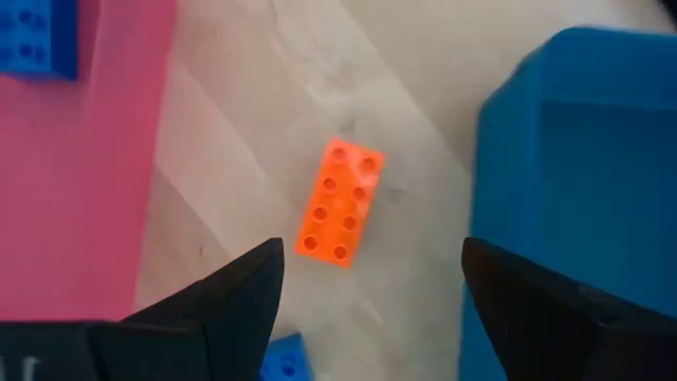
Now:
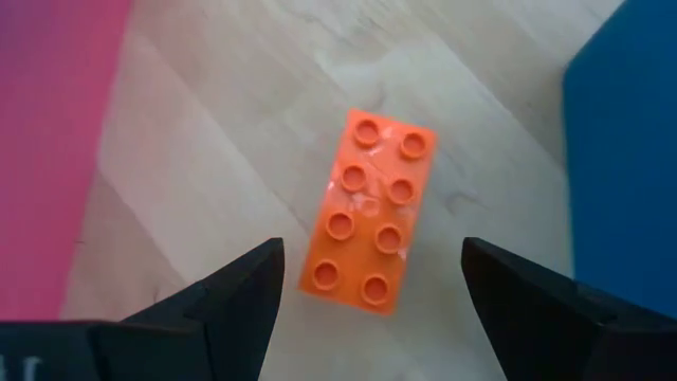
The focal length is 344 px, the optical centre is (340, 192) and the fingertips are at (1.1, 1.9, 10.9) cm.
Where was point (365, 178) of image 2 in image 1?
[336, 186]
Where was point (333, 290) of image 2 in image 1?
[315, 252]
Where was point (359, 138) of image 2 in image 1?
[333, 160]
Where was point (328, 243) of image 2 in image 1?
[312, 225]
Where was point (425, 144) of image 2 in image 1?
[375, 165]
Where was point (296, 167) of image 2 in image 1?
[294, 170]
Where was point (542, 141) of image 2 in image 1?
[459, 158]
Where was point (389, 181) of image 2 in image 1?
[351, 188]
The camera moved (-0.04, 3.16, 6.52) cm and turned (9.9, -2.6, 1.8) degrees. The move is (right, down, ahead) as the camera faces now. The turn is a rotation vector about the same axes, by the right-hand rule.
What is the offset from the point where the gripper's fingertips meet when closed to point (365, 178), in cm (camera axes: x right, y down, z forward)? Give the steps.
In image 1: (336, 186)
Lens distortion: small
With the camera's turn undone = (336, 186) rotated by (-9.9, 2.6, -1.8) degrees = (352, 246)
Parallax in y = 246 - 178 = 68 px
Pixels from centre = 246 - 192 = 54 px
Depth = (focal length * move down - pixels from centre * move ahead) / parallax = (344 * 3.16 - 54 * 6.52) / 68 = (1087.04 - 352.08) / 68 = 734.96 / 68 = 10.8 cm
Right of the camera = (x - centre x) * depth / focal length = (365 - 340) * 10.8 / 344 = 0.8 cm
Down from the camera = (y - centre y) * depth / focal length = (178 - 192) * 10.8 / 344 = -0.4 cm
From the fingertips = (right, down, depth) - fingertips = (0.8, -0.4, 10.8) - (1.1, 1.9, 10.9) = (-0.3, -2.3, -0.1) cm
Would closing now pinch that exact spot? no
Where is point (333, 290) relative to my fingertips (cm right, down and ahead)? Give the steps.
In image 1: (315, 252)
Lens distortion: small
With the camera's turn undone = (315, 252) rotated by (-9.9, 2.6, -1.8) degrees = (333, 316)
Parallax in y = 316 - 290 = 26 px
Pixels from centre = 316 - 192 = 124 px
Depth = (focal length * move down - pixels from centre * move ahead) / parallax = (344 * 3.16 - 124 * 6.52) / 26 = (1087.04 - 808.48) / 26 = 278.56 / 26 = 10.7 cm
Right of the camera = (x - centre x) * depth / focal length = (333 - 340) * 10.7 / 344 = -0.2 cm
Down from the camera = (y - centre y) * depth / focal length = (290 - 192) * 10.7 / 344 = 3.0 cm
From the fingertips = (right, down, depth) - fingertips = (-0.2, 3.0, 10.7) - (1.1, 1.9, 10.9) = (-1.3, 1.1, -0.2) cm
Would closing now pinch that exact spot? maybe
